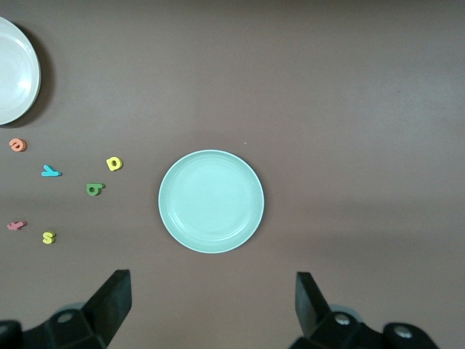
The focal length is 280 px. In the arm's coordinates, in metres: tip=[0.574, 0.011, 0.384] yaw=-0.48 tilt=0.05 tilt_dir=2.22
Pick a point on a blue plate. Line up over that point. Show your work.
Blue plate: pixel (211, 195)
Going straight down, the gripper lands at: (235, 188)
Offset right in the image ≈ -0.048 m
Offset up in the image ≈ -0.015 m
Image right, in the arm's axes = (cos(yaw), sin(yaw)) = (cos(-0.48), sin(-0.48)) = (0.887, -0.462)
Image up, in the arm's axes = (-sin(yaw), cos(yaw)) = (0.462, 0.887)
Move = offset right × image right + offset up × image up = -0.048 × (0.887, -0.462) + (-0.015) × (0.462, 0.887) = (-0.050, 0.009) m
New position = tip + move = (0.574, 0.011) + (-0.050, 0.009) = (0.524, 0.020) m
Distance to move = √((-0.050)² + 0.009²) = 0.051 m
Lined up before moving (within 0.02 m)? 0.051 ≥ 0.02, so no
